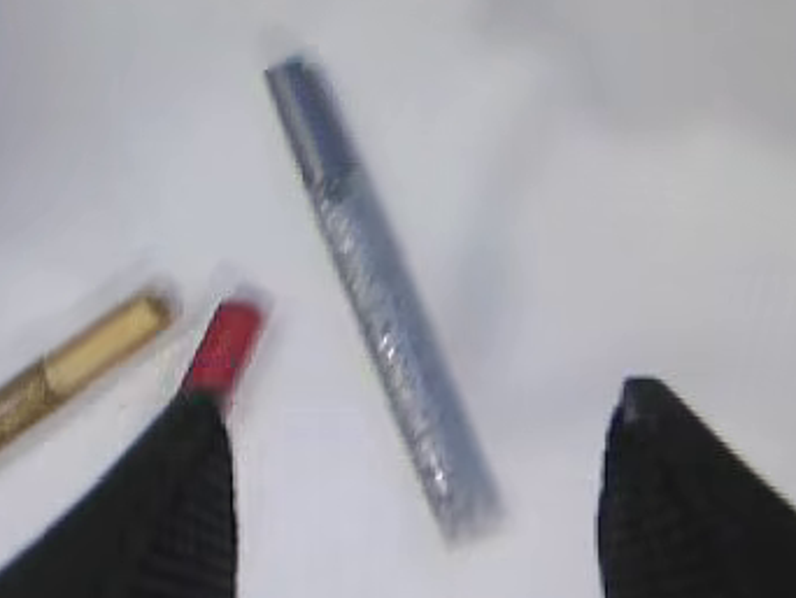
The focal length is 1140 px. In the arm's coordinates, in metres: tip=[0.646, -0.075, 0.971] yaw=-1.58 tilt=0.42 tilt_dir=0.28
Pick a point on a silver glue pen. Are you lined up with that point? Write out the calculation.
Silver glue pen: at (375, 292)
Spot straight below the gripper: (483, 257)
Offset right in the picture ≈ -0.026 m
Offset up in the picture ≈ -0.007 m
Picture right, in the arm's axes = (cos(yaw), sin(yaw)) = (cos(-1.58), sin(-1.58)) = (-0.009, -1.000)
Picture up, in the arm's axes = (-sin(yaw), cos(yaw)) = (1.000, -0.009)
Move = offset right × picture right + offset up × picture up = -0.026 × (-0.009, -1.000) + (-0.007) × (1.000, -0.009) = (-0.007, 0.026) m
Target = tip + move = (0.646, -0.075) + (-0.007, 0.026) = (0.639, -0.049) m
Length of the move = √((-0.007)² + 0.026²) = 0.027 m
Lined up (within 0.02 m)? 0.027 ≥ 0.02, so no
